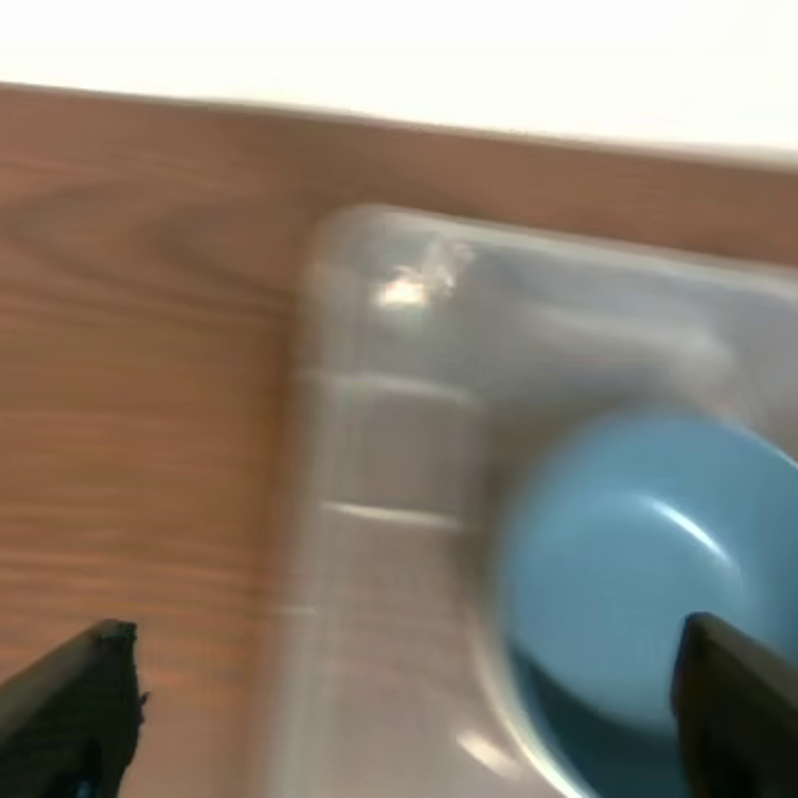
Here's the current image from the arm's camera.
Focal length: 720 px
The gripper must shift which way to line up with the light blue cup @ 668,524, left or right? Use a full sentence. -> The side of the gripper that the light blue cup @ 668,524 is on is the right.
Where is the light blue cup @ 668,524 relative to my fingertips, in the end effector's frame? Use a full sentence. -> You'd move 13.8 cm to the right, 13.9 cm down and 22.2 cm forward.
